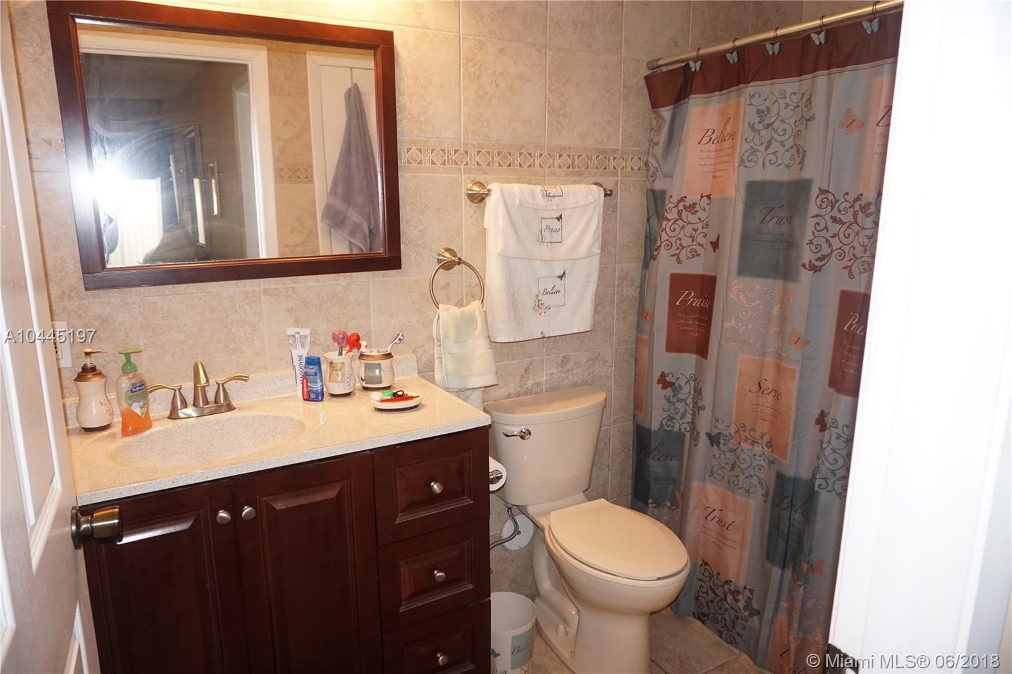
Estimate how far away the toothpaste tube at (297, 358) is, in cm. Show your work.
Opposite edges: (298, 327), (298, 397)
Actual span ≈ 19.4 cm
Apparent span = 397 − 327 = 70 px
Focal length ≈ 670 px
Depth = focal length × actual span ÷ apparent span = 670 × 19.4 ÷ 70 = 185.7 cm
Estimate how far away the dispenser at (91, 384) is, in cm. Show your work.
Opposite edges: (91, 347), (95, 431)
Actual span ≈ 19.7 cm
Apparent span = √((95 − 91)² + (431 − 347)²) = 84 px
Depth = focal length × actual span ÷ apparent span = 670 × 19.7 ÷ 84 = 157.1 cm
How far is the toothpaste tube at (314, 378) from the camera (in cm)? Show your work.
Opposite edges: (313, 355), (313, 401)
Actual span ≈ 12.7 cm
Apparent span = 401 − 355 = 46 px
Depth = focal length × actual span ÷ apparent span = 670 × 12.7 ÷ 46 = 185.0 cm
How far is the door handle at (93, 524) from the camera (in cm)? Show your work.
Opposite edges: (70, 528), (122, 528)
Actual span ≈ 7.9 cm
Apparent span = 122 − 70 = 52 px
Depth = focal length × actual span ÷ apparent span = 670 × 7.9 ÷ 52 = 101.8 cm
